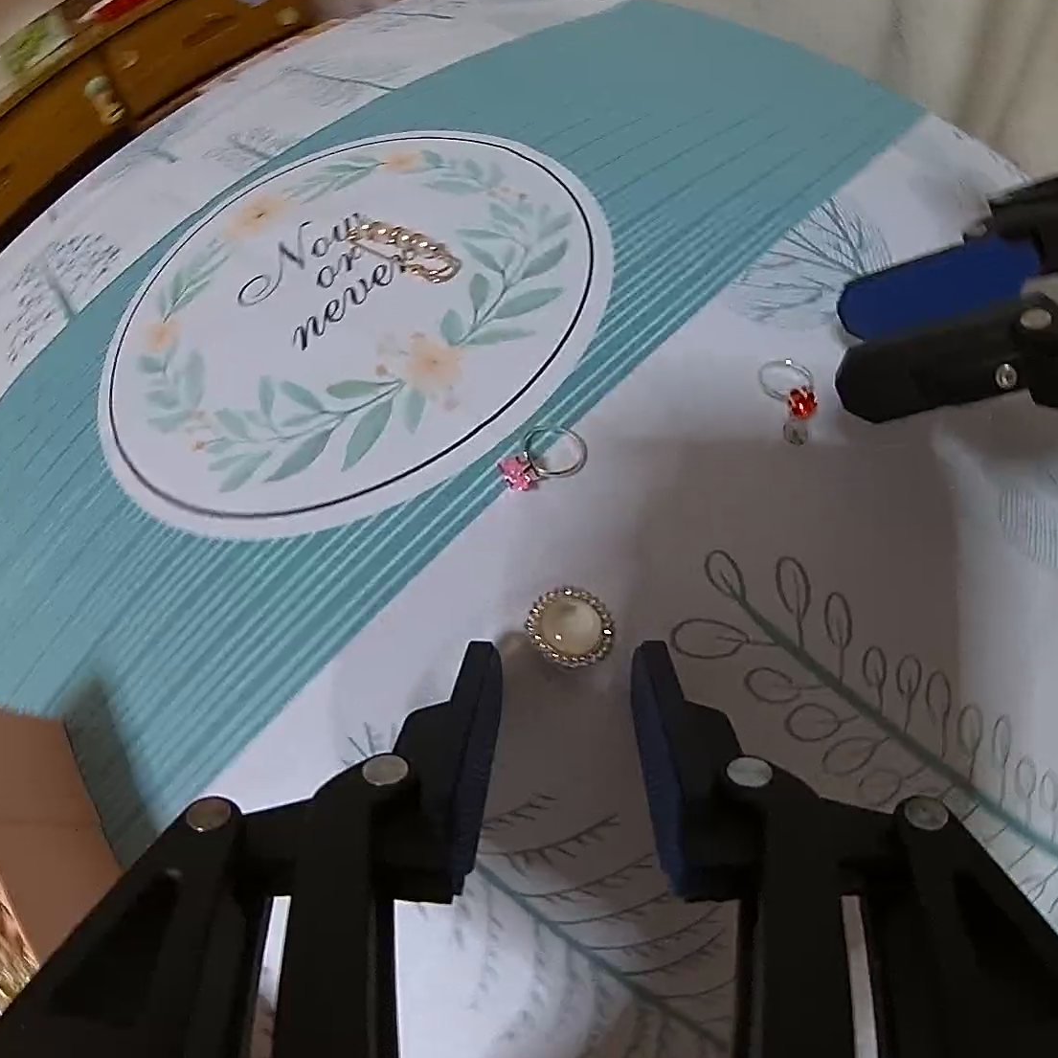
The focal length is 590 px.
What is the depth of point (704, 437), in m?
0.154
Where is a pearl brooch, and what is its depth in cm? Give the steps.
Position in the image: (570, 628)
Edges: (539, 596), (602, 659)
Size in the image = √((602 − 539)² + (659 − 596)²) = 89 px
True size ≈ 2.0 cm
Distance from the camera = focal length × true size / size in the image = 590 × 2.0 / 89 = 13.3 cm
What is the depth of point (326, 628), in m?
0.136
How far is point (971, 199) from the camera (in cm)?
20.5
